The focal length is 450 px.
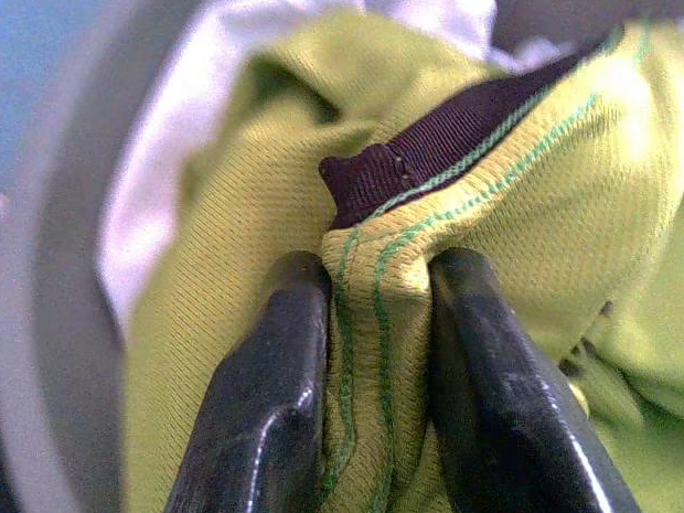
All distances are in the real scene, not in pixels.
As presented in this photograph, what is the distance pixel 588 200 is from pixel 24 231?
0.528 feet

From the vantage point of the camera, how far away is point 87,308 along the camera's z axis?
5.88 inches

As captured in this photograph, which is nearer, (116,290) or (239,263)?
(239,263)

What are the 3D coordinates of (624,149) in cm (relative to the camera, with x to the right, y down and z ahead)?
(5.8, -2.2, 9.1)

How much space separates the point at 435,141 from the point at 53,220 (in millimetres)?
129

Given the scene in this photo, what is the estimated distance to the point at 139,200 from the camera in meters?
0.162

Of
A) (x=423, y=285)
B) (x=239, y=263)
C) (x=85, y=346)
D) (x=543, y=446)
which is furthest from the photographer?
(x=85, y=346)

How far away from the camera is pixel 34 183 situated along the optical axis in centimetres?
14.7

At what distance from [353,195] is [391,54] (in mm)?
52

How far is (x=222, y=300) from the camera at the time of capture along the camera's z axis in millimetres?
106

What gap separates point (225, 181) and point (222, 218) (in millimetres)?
10

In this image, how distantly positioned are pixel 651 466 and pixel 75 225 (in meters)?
0.186

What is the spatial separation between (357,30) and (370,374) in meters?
0.095

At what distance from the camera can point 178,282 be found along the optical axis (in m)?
0.116

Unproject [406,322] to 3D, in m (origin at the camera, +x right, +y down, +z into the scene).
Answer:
(0.011, 0.011, 0.076)

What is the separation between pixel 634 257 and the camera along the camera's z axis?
0.091 metres

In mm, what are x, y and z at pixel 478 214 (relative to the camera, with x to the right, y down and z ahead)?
(26, -8, 84)

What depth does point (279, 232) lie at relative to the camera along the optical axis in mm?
108

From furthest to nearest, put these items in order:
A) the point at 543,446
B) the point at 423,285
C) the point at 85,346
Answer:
the point at 85,346
the point at 423,285
the point at 543,446

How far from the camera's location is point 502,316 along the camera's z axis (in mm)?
67

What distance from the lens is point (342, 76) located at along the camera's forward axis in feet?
0.387

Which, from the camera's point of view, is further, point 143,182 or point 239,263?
point 143,182
